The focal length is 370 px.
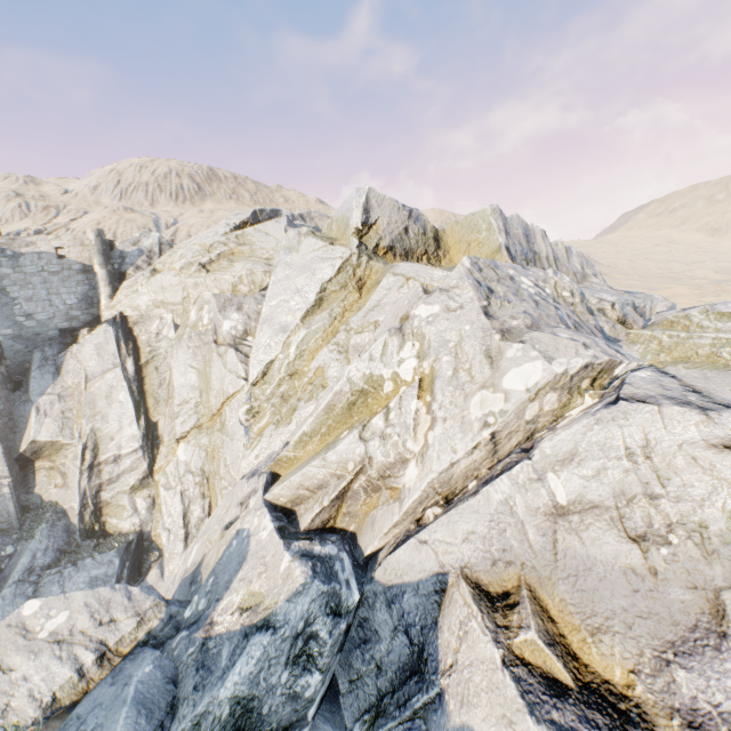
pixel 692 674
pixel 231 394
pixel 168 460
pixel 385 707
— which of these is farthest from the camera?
pixel 168 460

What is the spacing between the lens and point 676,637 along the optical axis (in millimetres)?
4016

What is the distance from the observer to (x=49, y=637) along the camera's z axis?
7816 mm

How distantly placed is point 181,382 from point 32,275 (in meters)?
14.3

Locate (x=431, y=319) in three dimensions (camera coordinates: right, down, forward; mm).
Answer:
(1603, -1129, 8922)

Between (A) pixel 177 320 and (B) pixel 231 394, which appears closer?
(B) pixel 231 394

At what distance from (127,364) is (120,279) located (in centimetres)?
726

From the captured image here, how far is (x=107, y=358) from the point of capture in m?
22.6

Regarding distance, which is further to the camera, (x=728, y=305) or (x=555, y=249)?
(x=555, y=249)

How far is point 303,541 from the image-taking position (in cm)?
739

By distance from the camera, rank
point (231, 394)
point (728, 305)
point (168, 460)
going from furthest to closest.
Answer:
1. point (168, 460)
2. point (231, 394)
3. point (728, 305)

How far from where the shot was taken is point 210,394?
1762 cm

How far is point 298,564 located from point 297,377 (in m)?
9.79

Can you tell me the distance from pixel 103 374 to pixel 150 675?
68.4 feet

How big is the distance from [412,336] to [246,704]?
7.41 m

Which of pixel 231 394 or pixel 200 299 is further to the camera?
pixel 200 299

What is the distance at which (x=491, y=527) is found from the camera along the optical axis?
5.73m

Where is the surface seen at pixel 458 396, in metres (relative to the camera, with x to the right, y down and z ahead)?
(1.83, 0.62, 7.18)

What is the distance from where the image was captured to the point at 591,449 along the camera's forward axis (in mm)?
5367

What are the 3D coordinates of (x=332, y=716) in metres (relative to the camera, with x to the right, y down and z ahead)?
(-0.55, 5.88, 6.12)

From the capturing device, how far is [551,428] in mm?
7262

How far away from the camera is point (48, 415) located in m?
21.9

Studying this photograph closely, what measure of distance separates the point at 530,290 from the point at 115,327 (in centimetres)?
2420
